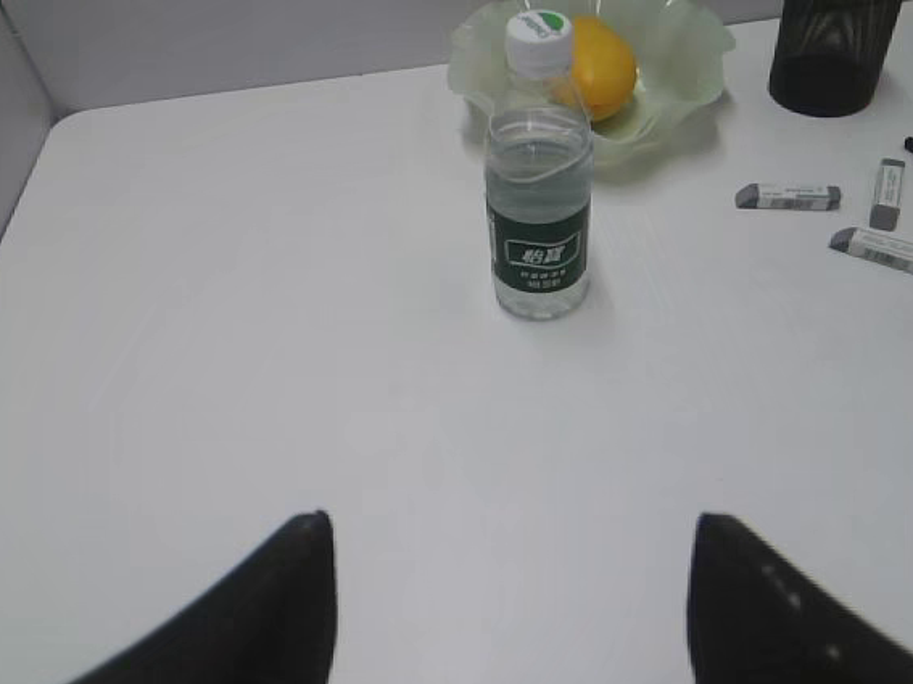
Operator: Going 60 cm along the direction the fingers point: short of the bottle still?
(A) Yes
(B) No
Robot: B
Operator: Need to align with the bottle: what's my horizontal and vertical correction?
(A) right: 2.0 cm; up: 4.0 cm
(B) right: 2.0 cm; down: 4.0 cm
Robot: A
